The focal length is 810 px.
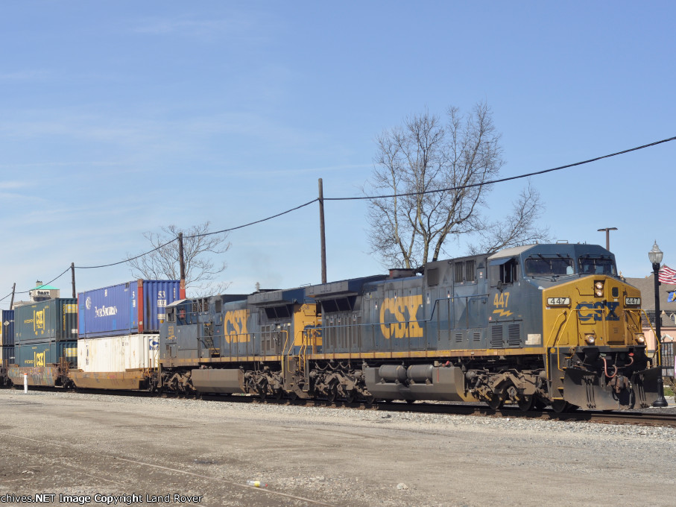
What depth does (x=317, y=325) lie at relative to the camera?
25679mm

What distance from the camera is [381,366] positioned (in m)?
22.3

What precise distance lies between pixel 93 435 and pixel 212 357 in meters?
14.8

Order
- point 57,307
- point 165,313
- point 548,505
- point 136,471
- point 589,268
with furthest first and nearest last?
point 57,307
point 165,313
point 589,268
point 136,471
point 548,505

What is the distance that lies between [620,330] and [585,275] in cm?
143

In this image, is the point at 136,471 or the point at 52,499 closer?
the point at 52,499

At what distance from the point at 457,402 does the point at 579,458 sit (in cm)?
1416

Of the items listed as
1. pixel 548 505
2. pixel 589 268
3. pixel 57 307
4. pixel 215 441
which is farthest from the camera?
pixel 57 307

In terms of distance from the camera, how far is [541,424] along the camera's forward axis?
16.8 metres

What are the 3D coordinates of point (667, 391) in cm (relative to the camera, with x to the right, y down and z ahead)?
(1261, 527, 3146)

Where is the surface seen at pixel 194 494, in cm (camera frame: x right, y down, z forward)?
(-159, 267, 900)

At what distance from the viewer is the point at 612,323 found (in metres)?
18.1

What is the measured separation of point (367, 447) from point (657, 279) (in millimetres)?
14447

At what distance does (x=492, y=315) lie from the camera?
63.1 ft

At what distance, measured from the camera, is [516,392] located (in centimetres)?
1865

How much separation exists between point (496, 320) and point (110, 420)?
29.7 feet

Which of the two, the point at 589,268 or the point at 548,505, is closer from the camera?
the point at 548,505

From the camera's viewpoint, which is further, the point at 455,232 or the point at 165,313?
the point at 455,232

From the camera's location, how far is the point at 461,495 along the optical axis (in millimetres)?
8958

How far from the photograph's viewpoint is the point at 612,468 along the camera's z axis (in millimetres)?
10807

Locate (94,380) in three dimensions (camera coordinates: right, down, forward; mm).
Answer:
(-10691, 5577, 35546)

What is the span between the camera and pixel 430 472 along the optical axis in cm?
1042

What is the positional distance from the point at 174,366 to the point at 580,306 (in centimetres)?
1831
